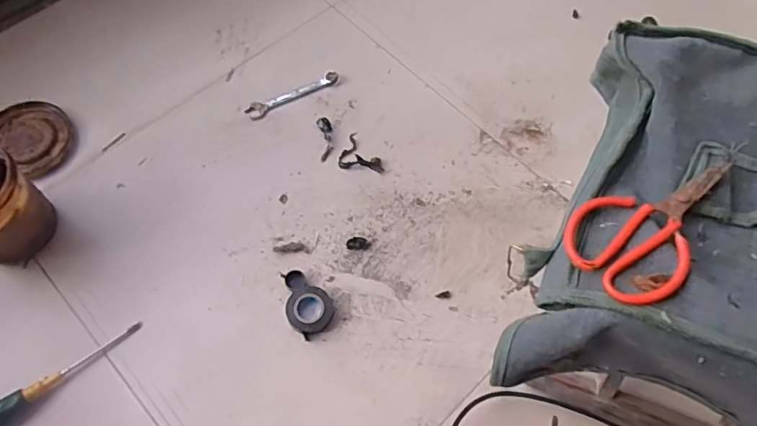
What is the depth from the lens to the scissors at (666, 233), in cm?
44.6
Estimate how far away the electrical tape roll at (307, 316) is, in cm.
70.2
